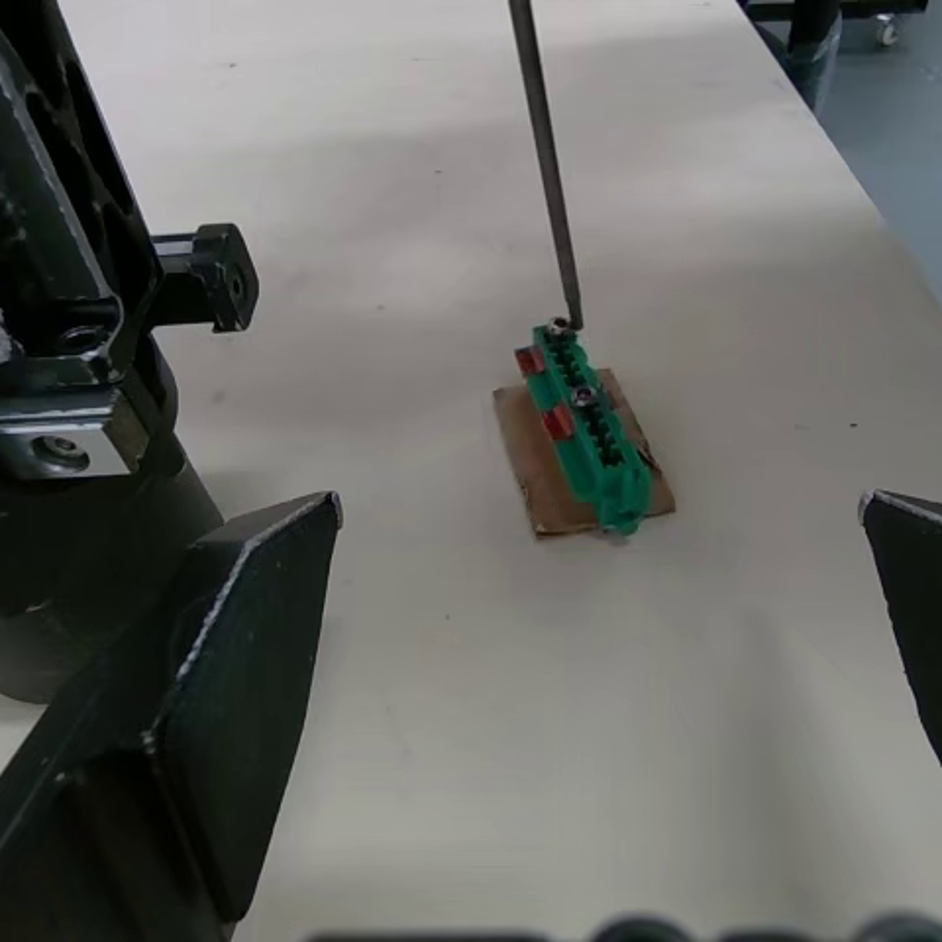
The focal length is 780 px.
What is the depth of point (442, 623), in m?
0.135
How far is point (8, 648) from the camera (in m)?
0.114
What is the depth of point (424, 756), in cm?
11.9
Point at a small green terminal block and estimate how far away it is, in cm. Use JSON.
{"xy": [607, 471], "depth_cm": 14.3}
